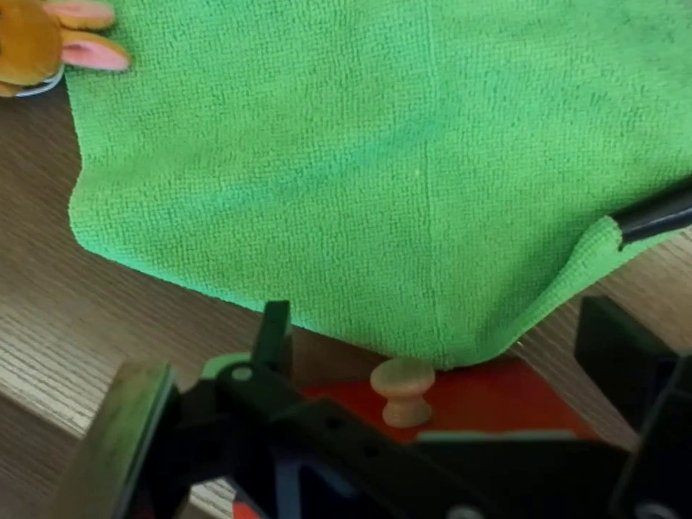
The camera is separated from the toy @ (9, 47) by 191 mm.
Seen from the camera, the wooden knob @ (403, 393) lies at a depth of 190 mm.
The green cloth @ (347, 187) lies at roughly 220 mm from the camera.
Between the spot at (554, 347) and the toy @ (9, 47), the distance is 249 mm.
